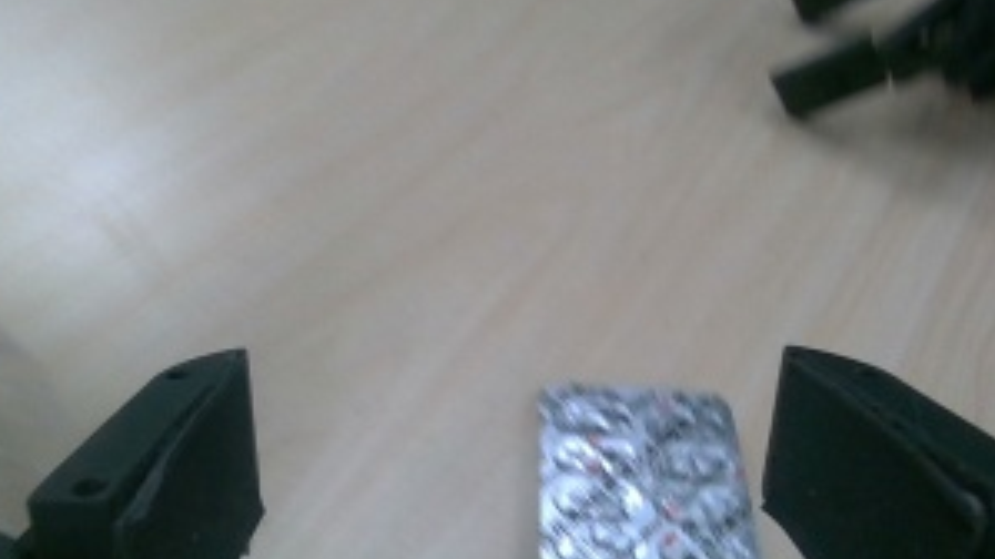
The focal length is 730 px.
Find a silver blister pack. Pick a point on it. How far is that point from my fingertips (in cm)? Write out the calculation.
Where the fingertips would meet: at (504, 394), depth ~ 11.4 cm
Silver blister pack: at (650, 530), depth ~ 19.5 cm
Ahead = object depth - fingertip depth = 19.5 - 11.4 = 8.1 cm
Right of the fingertips ~ 4.7 cm
Down from the fingertips ~ 4.2 cm
Straight-line distance = sqrt(ahead**2 + right**2 + down**2) = sqrt(8.1**2 + 4.7**2 + 4.2**2) = 10.3 cm
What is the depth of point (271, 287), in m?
0.256
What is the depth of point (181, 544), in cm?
7.4
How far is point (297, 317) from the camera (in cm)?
24.8
